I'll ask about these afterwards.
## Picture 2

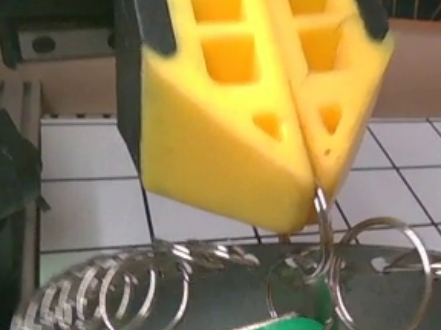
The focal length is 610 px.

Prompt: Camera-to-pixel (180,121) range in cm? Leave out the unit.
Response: 10.9

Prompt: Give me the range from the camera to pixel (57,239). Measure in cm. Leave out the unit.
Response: 55.2

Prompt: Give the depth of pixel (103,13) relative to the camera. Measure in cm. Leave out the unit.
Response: 16.2

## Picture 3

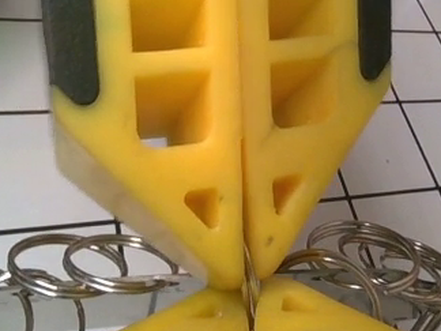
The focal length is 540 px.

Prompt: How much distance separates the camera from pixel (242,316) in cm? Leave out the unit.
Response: 7.9

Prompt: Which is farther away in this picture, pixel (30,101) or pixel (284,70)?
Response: pixel (30,101)

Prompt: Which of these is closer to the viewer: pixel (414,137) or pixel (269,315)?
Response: pixel (269,315)

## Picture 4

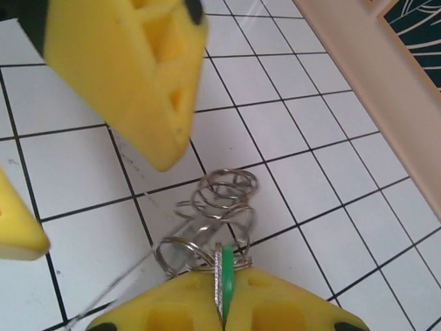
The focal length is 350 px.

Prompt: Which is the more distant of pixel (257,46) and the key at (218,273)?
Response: pixel (257,46)

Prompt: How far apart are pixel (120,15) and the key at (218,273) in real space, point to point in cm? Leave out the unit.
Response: 6.2

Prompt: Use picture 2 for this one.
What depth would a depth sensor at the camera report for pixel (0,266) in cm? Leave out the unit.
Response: 46.8

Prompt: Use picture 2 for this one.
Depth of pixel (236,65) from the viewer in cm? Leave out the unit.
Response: 11.5

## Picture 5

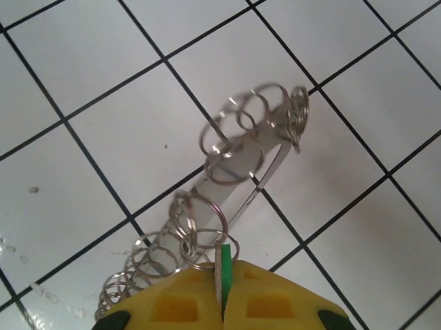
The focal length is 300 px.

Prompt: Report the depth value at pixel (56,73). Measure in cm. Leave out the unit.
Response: 25.2

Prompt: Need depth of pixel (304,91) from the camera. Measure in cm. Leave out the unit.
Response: 26.2

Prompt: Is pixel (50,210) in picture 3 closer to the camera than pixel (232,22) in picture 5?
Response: no

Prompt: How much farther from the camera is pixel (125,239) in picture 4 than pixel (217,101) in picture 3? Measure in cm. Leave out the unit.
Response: 29.1

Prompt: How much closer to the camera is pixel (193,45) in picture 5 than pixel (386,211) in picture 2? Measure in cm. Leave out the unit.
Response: 37.3

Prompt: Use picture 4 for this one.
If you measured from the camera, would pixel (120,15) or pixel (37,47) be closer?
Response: pixel (120,15)

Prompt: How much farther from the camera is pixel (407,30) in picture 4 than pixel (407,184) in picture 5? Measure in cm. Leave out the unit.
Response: 36.5

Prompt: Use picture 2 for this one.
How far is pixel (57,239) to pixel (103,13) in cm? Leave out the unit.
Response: 42.0

